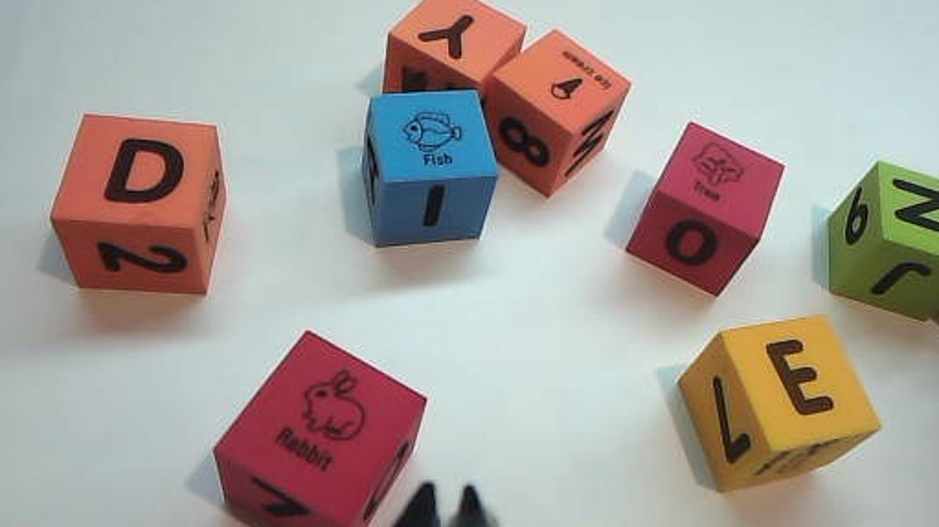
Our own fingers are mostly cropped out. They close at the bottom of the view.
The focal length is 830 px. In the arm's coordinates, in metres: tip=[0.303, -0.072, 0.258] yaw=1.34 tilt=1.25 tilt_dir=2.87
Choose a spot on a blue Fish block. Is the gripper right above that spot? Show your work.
Blue Fish block: pixel (430, 171)
Spot straight below the gripper: below the image
Gap right in the image ~ -0.010 m
Gap up in the image ~ 0.204 m
Image right, in the arm's axes = (cos(yaw), sin(yaw)) = (cos(1.34), sin(1.34)) = (0.229, 0.973)
Image up, in the arm's axes = (-sin(yaw), cos(yaw)) = (-0.973, 0.229)
Move = gap right * image right + gap up * image up = -0.010 * (0.229, 0.973) + 0.204 * (-0.973, 0.229) = (-0.201, 0.037) m
New position = tip + move = (0.303, -0.072) + (-0.201, 0.037) = (0.102, -0.035) m
Length of the move = sqrt((-0.201)**2 + 0.037**2) = 0.204 m
Lined up (within 0.02 m)? 0.204 >= 0.02, so no
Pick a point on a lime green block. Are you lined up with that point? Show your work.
Lime green block: pixel (905, 235)
Spot straight below the gripper: below the image
Gap right in the image ~ 0.210 m
Gap up in the image ~ 0.210 m
Image right, in the arm's axes = (cos(yaw), sin(yaw)) = (cos(1.34), sin(1.34)) = (0.229, 0.973)
Image up, in the arm's axes = (-sin(yaw), cos(yaw)) = (-0.973, 0.229)
Move = gap right * image right + gap up * image up = 0.210 * (0.229, 0.973) + 0.210 * (-0.973, 0.229) = (-0.156, 0.252) m
New position = tip + move = (0.303, -0.072) + (-0.156, 0.252) = (0.147, 0.180) m
Length of the move = sqrt((-0.156)**2 + 0.252**2) = 0.296 m
Lined up (within 0.02 m)? 0.296 >= 0.02, so no
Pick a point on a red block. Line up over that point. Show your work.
Red block: pixel (313, 456)
Spot straight below the gripper: below the image
Gap right in the image ~ -0.035 m
Gap up in the image ~ 0.081 m
Image right, in the arm's axes = (cos(yaw), sin(yaw)) = (cos(1.34), sin(1.34)) = (0.229, 0.973)
Image up, in the arm's axes = (-sin(yaw), cos(yaw)) = (-0.973, 0.229)
Move = gap right * image right + gap up * image up = -0.035 * (0.229, 0.973) + 0.081 * (-0.973, 0.229) = (-0.087, -0.016) m
New position = tip + move = (0.303, -0.072) + (-0.087, -0.016) = (0.216, -0.088) m
Length of the move = sqrt((-0.087)**2 + (-0.016)**2) = 0.088 m
Lined up before the move (within 0.02 m)? 0.088 >= 0.02, so no
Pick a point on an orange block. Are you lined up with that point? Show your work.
Orange block: pixel (136, 213)
Spot straight below the gripper: below the image
Gap right in the image ~ -0.114 m
Gap up in the image ~ 0.163 m
Image right, in the arm's axes = (cos(yaw), sin(yaw)) = (cos(1.34), sin(1.34)) = (0.229, 0.973)
Image up, in the arm's axes = (-sin(yaw), cos(yaw)) = (-0.973, 0.229)
Move = gap right * image right + gap up * image up = -0.114 * (0.229, 0.973) + 0.163 * (-0.973, 0.229) = (-0.185, -0.074) m
New position = tip + move = (0.303, -0.072) + (-0.185, -0.074) = (0.118, -0.146) m
Length of the move = sqrt((-0.185)**2 + (-0.074)**2) = 0.199 m
Lined up (within 0.02 m)? 0.199 >= 0.02, so no
